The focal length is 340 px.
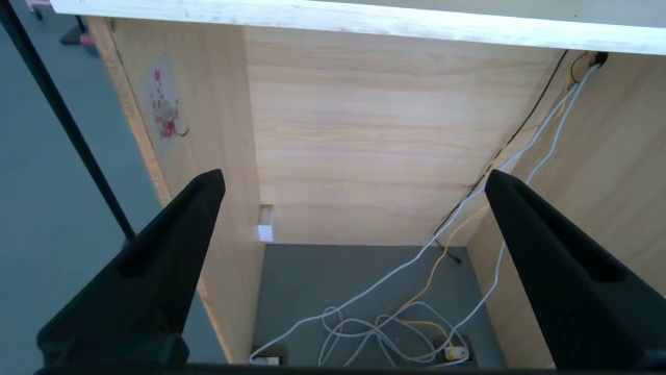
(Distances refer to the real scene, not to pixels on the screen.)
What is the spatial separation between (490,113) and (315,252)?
70.4 cm

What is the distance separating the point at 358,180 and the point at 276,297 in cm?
45.6

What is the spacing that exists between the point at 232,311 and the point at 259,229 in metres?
0.35

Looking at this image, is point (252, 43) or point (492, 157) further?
point (492, 157)

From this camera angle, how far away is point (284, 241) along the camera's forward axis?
4.039 ft

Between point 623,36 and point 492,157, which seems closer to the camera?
point 623,36

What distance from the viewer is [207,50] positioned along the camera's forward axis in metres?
0.47

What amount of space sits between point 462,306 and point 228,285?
820mm

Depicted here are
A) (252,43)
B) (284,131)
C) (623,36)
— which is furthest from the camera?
(284,131)

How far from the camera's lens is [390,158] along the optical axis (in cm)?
98.3

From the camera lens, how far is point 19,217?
1.19 m

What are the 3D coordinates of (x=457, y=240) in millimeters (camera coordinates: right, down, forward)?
(446, 160, 1272)

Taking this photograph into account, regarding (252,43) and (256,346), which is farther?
(256,346)

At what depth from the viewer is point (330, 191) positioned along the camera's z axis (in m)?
1.06

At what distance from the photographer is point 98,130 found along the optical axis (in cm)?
145.9

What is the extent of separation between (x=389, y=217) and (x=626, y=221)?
2.006 ft

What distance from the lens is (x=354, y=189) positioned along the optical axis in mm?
1061

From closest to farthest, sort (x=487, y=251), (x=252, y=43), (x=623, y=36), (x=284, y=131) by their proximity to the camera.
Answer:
(x=623, y=36) → (x=252, y=43) → (x=284, y=131) → (x=487, y=251)

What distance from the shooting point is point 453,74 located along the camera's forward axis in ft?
2.67

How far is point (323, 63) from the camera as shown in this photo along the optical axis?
0.77m

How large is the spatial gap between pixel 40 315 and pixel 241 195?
0.76m

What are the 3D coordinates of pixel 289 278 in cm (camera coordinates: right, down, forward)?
(-14.4, 27.4, 116.8)

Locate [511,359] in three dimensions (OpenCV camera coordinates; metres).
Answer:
(0.528, 0.486, 1.052)
